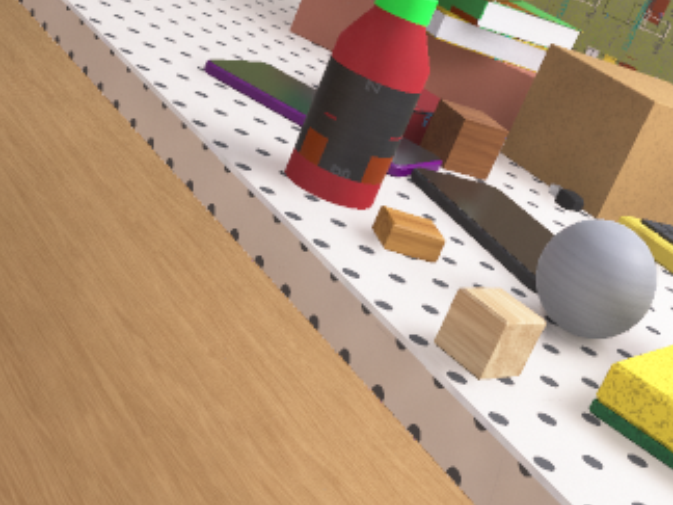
Give me the range from the camera to the point at x=665, y=387. Report lengths in inches. No need to be exact. Return JSON.
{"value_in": 18}
Could you estimate how far the point at x=520, y=50 is from the camera, in inches? No need to be exact. Return JSON.
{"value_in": 36}
Tell me the distance from the camera to the ball at x=597, y=279. Report lengths in inches. No need to be exact. Return JSON.
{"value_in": 20}
What's the camera's distance to the cube at x=464, y=140, in inches? No need to be exact. Return JSON.
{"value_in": 29}
Tell me the distance from the camera to the point at x=277, y=235. Report lengths in inches. No need to be exact. Return JSON.
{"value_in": 21}
